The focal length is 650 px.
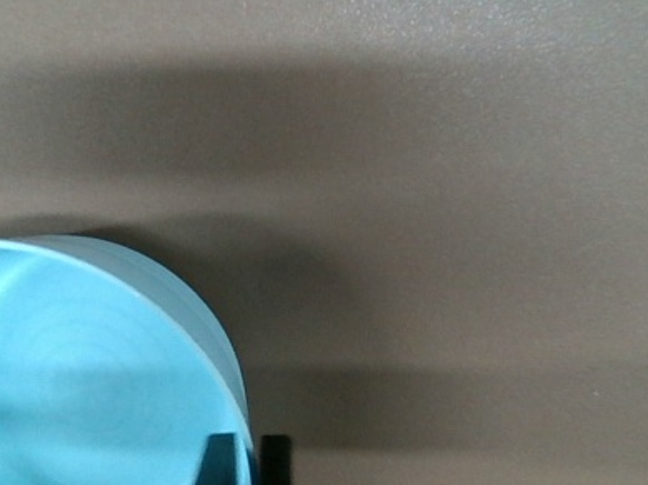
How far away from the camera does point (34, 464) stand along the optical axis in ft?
0.664

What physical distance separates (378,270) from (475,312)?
30 mm

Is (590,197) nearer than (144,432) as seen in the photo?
Yes

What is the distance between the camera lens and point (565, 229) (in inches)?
6.98

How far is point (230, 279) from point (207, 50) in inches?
2.55

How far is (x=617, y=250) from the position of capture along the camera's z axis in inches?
7.02

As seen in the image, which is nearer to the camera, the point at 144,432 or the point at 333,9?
the point at 333,9

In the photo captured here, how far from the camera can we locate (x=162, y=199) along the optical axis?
0.183m

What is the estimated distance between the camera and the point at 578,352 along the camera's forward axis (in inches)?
7.35

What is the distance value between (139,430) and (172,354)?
2.9 centimetres

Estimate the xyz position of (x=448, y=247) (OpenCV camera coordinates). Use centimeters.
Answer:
(3.4, 0.1, 18.1)

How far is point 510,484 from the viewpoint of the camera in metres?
0.200

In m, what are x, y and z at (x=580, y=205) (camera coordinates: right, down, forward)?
(0.068, -0.010, 0.175)

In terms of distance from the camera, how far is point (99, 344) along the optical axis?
0.631ft

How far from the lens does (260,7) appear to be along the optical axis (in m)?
0.166

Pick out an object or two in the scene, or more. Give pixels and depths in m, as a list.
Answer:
- blue bowl (4, 414): 0.199 m

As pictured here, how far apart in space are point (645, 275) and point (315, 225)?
3.59 inches
